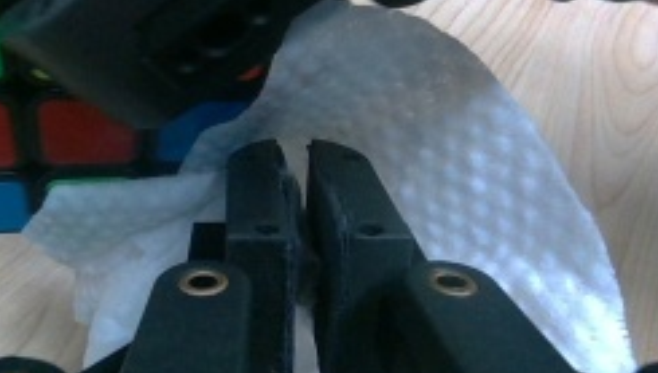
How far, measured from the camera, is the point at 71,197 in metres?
0.10

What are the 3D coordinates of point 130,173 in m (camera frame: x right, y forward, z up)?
(-0.037, 0.104, 0.002)

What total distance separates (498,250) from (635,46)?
0.783 ft

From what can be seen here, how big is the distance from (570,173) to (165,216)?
17.8 centimetres

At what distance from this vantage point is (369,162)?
0.312ft

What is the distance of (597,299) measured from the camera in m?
0.10

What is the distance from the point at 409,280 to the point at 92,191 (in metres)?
0.06

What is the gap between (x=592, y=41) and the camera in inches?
11.46

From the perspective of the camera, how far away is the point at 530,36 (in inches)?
11.23

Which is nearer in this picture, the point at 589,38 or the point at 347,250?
the point at 347,250

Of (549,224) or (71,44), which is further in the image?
(549,224)

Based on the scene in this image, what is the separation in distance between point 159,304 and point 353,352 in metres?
0.03

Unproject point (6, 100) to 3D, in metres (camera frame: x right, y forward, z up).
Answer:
(-0.047, 0.079, 0.013)

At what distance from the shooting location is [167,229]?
0.10m

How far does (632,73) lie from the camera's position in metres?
0.28

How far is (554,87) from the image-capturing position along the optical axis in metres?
0.26

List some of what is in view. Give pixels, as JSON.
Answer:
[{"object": "crumpled white wipe", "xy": [460, 156]}]
